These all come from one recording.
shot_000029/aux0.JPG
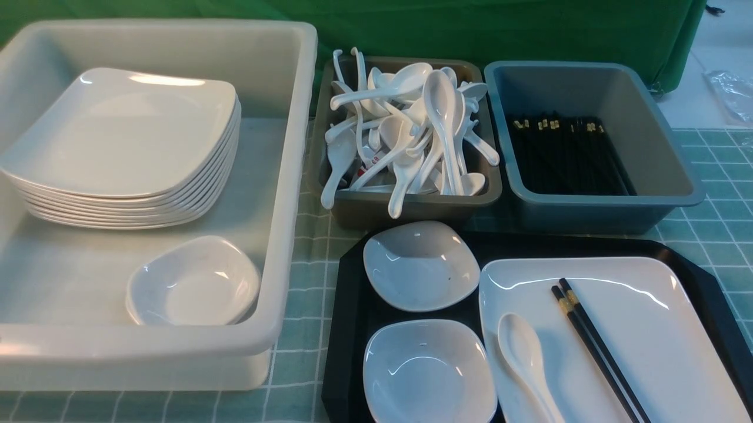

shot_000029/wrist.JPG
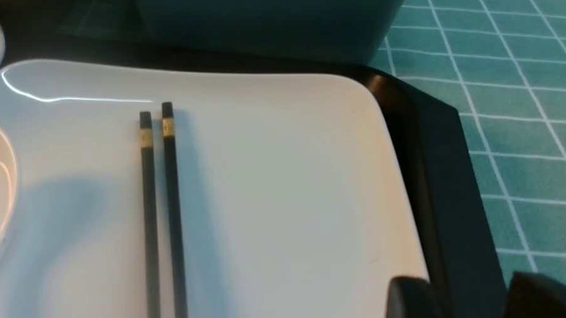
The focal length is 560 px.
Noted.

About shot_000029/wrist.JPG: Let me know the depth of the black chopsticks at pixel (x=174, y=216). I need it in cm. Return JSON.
{"answer_cm": 28.7}

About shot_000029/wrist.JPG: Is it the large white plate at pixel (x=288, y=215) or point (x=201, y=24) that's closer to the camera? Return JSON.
{"answer": "large white plate at pixel (x=288, y=215)"}

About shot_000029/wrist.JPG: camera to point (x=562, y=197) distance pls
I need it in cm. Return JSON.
{"answer_cm": 33.1}

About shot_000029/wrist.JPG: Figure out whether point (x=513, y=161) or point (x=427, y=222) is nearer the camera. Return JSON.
{"answer": "point (x=427, y=222)"}

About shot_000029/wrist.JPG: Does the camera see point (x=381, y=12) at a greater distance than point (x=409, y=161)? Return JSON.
{"answer": true}

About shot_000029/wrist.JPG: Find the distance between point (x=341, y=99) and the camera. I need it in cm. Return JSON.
{"answer_cm": 35.8}

